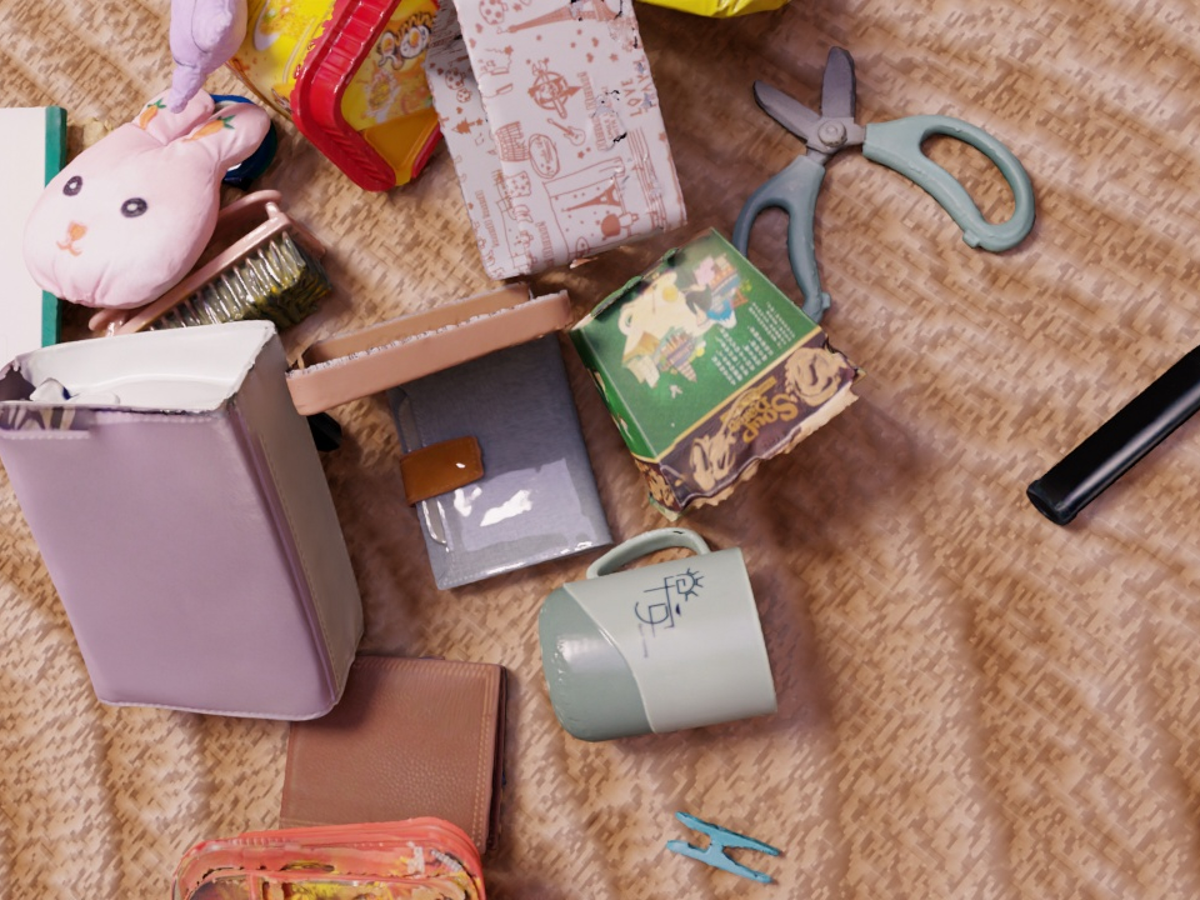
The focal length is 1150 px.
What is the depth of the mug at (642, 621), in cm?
58.7
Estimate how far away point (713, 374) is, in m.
0.515
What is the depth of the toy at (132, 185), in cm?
66.1
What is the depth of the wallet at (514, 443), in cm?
63.7
